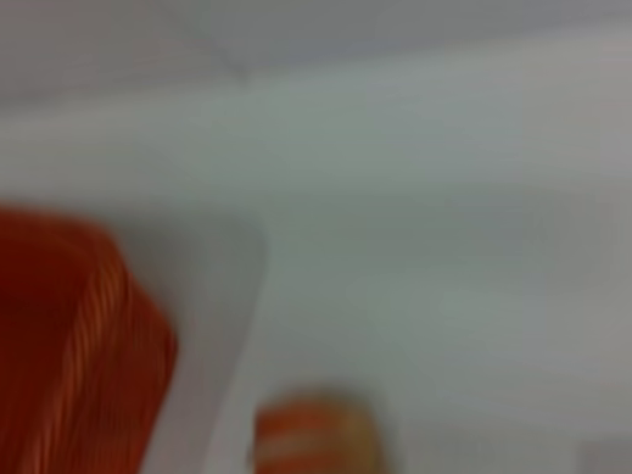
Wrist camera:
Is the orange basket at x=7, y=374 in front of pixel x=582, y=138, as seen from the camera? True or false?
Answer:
False
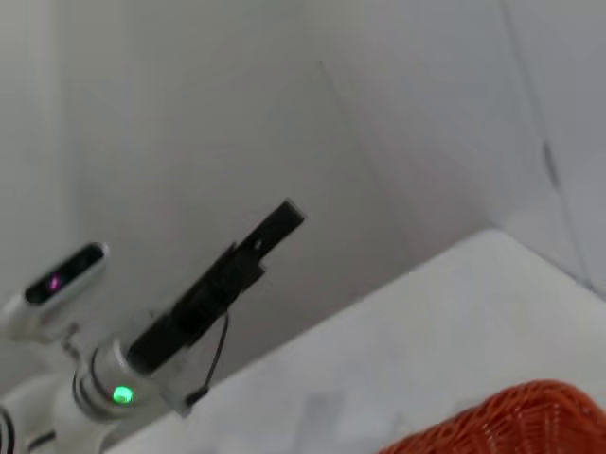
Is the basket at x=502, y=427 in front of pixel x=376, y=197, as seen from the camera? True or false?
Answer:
True
